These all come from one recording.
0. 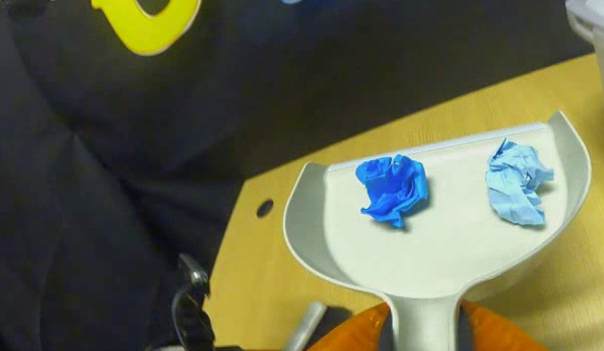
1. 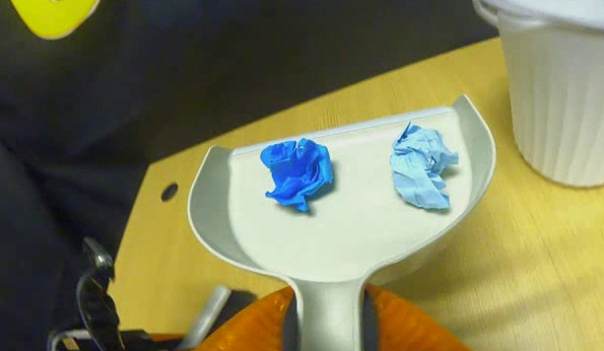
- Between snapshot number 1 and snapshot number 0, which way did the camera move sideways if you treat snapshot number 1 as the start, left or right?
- left
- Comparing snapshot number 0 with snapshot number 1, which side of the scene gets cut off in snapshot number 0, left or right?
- right
